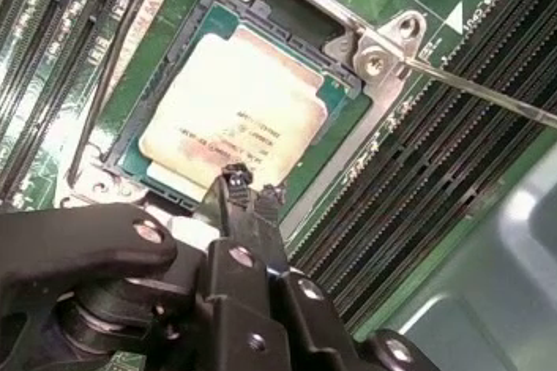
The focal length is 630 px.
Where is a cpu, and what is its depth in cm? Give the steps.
Location: (229, 111)
Edges: (195, 182), (281, 52)
Size in the image = √((281 - 195)² + (182 - 52)²) = 156 px
True size ≈ 4.3 cm
Distance from the camera = focal length × true size / size in the image = 630 × 4.3 / 156 = 17.4 cm
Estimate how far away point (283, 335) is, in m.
0.101
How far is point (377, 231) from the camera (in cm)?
19.9
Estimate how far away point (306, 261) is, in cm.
20.5
